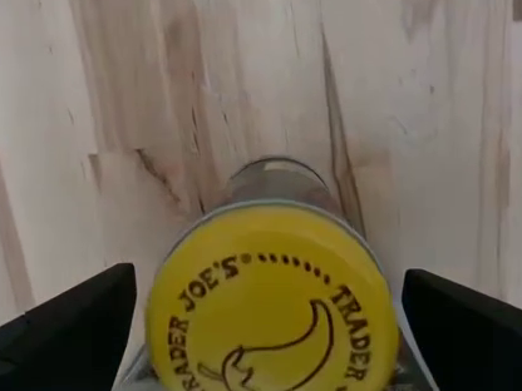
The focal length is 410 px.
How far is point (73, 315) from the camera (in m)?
0.07
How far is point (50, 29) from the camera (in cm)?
17.5
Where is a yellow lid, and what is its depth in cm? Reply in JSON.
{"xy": [272, 336], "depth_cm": 7.5}
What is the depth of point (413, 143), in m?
0.17
